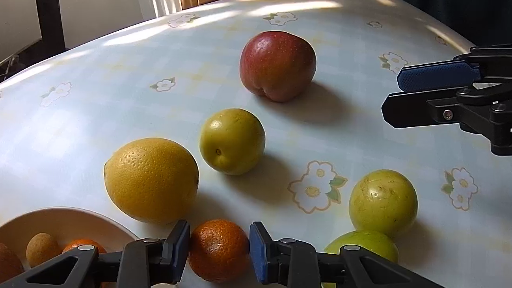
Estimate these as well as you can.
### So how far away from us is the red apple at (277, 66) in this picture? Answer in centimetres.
about 22.7 cm

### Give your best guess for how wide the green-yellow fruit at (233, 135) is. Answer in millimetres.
about 45 mm

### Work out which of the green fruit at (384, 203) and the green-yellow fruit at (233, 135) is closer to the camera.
the green fruit

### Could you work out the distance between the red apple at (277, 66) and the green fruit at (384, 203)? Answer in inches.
about 5.3 in

